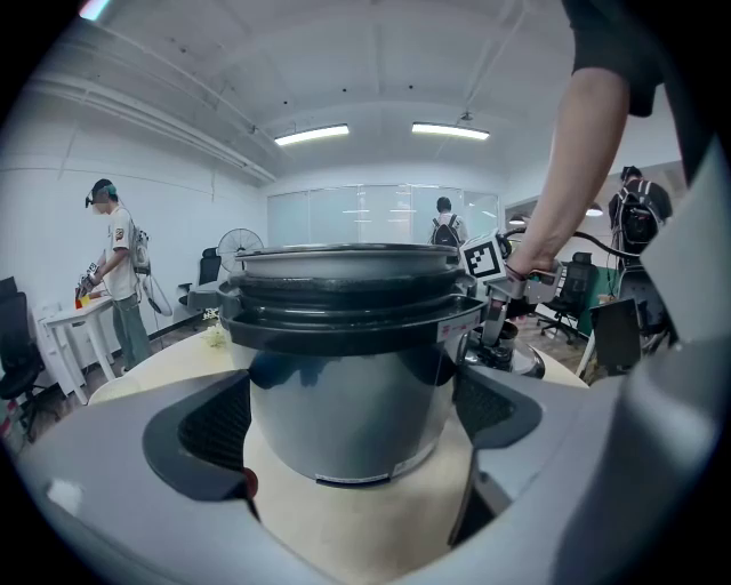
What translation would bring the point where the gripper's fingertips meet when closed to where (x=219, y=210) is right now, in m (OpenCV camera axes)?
(-2.749, -1.596, 2.482)

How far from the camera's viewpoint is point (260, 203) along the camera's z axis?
370.0 cm

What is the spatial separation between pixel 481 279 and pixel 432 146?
454.5 centimetres

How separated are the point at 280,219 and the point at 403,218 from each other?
295.6 cm

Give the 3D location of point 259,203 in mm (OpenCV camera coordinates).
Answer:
(-2536, -2160, 3665)

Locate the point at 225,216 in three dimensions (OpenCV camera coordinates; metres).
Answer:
(-2.716, -1.479, 2.753)

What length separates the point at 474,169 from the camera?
310.1cm

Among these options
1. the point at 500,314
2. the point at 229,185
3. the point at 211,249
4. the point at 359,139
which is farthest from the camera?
the point at 359,139

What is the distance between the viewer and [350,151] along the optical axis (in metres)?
3.312

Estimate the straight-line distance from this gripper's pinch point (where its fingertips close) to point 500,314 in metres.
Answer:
0.248

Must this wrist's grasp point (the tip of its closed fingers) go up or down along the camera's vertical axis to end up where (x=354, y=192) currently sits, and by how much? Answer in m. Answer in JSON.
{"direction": "up", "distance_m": 2.259}

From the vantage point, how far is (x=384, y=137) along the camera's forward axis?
10.294ft

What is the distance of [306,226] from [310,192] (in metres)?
0.828

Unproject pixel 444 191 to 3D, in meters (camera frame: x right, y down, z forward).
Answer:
(1.874, -2.231, 3.336)

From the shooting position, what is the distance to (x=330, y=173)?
11.471 ft

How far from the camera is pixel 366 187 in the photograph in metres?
3.519

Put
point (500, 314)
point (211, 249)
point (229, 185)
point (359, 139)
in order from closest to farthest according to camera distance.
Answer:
point (500, 314)
point (211, 249)
point (229, 185)
point (359, 139)

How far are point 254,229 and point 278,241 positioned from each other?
0.657 metres

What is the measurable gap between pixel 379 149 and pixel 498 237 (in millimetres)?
4338

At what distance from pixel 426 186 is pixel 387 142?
1370 millimetres

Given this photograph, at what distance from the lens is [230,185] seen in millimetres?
2717

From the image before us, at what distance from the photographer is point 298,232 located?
152.45 inches

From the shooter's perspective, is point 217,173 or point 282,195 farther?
point 282,195

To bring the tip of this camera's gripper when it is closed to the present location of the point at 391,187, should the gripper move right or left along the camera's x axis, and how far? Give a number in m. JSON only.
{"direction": "right", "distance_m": 0.652}

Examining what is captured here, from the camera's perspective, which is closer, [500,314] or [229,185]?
[500,314]

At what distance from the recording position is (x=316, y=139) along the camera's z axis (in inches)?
128.85

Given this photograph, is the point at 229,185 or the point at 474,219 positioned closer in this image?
the point at 229,185
